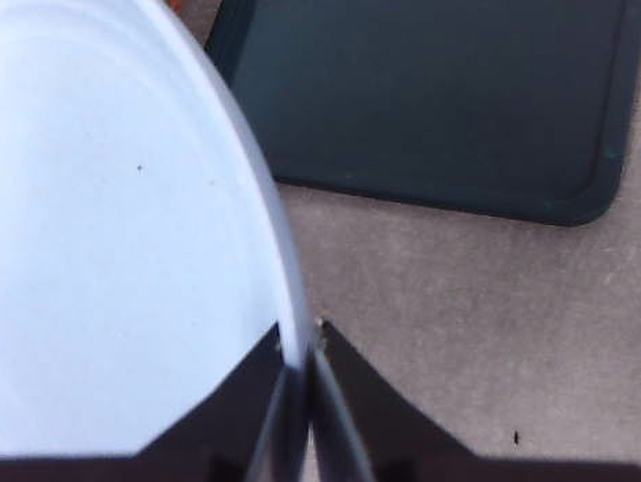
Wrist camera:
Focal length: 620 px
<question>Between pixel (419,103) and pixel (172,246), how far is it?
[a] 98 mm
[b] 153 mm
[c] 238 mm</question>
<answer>c</answer>
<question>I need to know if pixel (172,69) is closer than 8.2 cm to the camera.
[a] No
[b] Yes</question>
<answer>a</answer>
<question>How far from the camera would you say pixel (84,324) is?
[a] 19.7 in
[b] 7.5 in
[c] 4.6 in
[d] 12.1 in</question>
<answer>b</answer>
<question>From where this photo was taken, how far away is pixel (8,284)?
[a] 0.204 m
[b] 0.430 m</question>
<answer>a</answer>
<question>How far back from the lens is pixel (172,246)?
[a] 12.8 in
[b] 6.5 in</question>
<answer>b</answer>
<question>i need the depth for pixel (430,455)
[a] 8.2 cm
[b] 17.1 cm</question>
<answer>a</answer>
